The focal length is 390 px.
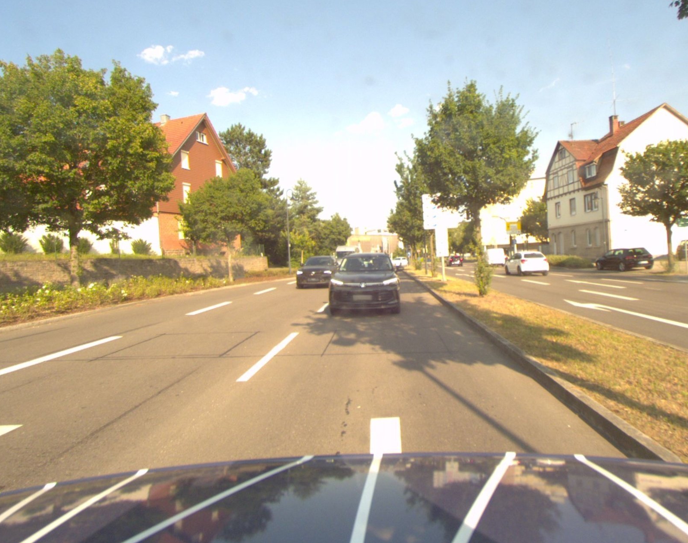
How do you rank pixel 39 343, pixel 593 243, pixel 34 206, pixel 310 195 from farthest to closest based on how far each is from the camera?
pixel 310 195, pixel 593 243, pixel 34 206, pixel 39 343

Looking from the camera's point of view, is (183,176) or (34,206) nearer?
(34,206)

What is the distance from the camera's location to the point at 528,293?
46.7ft

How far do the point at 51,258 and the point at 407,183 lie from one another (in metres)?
20.0

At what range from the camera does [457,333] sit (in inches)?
311

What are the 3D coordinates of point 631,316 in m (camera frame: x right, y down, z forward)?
(6.87, 1.07, 8.74)

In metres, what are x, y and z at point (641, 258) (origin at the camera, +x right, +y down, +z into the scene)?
(17.80, -0.76, 21.79)

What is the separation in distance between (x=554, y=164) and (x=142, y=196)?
37.3 metres

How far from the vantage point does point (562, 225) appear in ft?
121

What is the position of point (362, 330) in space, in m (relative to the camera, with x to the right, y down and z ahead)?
(0.47, 1.30, 8.78)

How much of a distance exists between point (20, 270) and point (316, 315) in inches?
681

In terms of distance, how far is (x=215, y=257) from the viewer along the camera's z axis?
33469mm

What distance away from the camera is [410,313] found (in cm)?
1091

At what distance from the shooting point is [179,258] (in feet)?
97.2

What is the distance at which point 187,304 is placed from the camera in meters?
15.5

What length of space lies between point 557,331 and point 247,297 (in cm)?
1333

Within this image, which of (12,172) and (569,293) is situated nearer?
(12,172)

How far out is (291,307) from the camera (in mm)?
13263

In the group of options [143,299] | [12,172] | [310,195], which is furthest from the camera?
[310,195]

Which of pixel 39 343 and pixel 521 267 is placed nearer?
pixel 39 343

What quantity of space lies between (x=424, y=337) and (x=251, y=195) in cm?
1799

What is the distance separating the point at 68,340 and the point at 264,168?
3635 cm

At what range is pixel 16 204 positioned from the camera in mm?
12784
